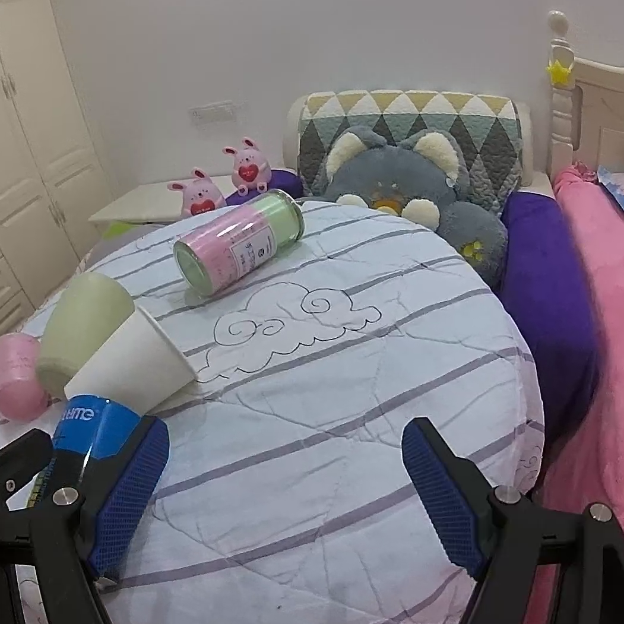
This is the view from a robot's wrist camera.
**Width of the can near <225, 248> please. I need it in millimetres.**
The can near <225, 248>: about 66 millimetres.

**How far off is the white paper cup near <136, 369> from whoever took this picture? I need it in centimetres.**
Somewhere near 23.8 centimetres.

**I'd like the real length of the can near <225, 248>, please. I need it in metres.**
0.145 metres, roughly.

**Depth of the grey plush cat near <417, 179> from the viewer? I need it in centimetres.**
Its depth is about 79.2 centimetres.

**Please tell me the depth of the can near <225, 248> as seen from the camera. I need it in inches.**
It's 13.5 inches away.

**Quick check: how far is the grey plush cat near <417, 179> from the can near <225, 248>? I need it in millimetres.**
That's roughly 651 millimetres.

